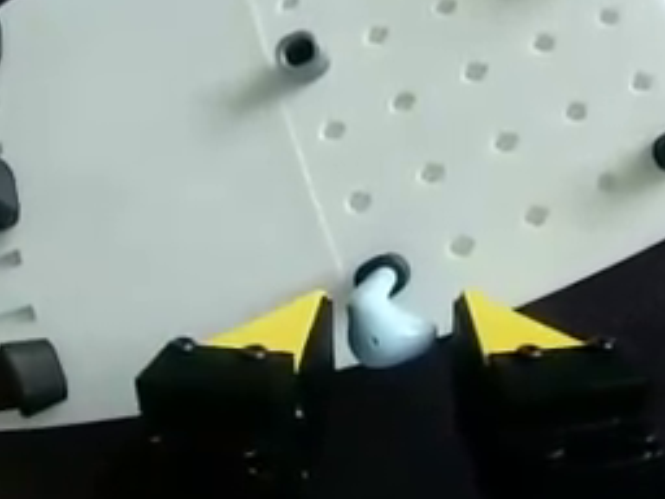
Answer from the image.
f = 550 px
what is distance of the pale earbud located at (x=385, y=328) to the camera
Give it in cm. About 11 cm
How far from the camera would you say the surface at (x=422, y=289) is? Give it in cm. About 14 cm
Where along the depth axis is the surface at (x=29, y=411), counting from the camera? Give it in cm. About 13 cm
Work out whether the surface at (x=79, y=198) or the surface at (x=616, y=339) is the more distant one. The surface at (x=79, y=198)
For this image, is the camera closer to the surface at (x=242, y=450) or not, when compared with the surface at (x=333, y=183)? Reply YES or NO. YES
